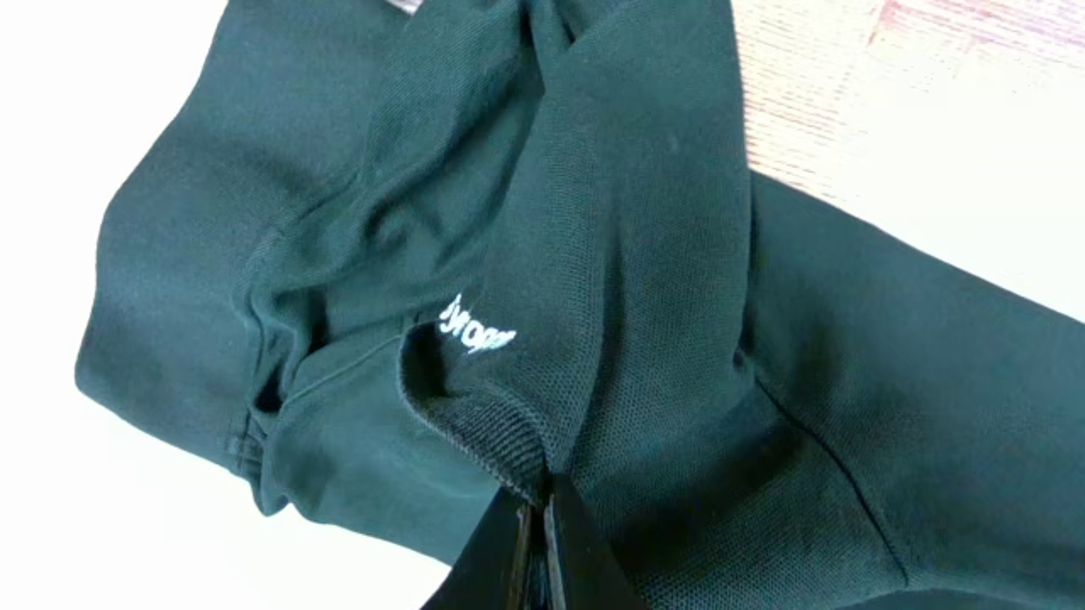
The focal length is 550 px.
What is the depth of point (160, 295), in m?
0.191
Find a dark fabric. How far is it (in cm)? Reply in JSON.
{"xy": [801, 404], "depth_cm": 20.2}
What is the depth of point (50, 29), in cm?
18.9
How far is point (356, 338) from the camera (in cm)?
19.5
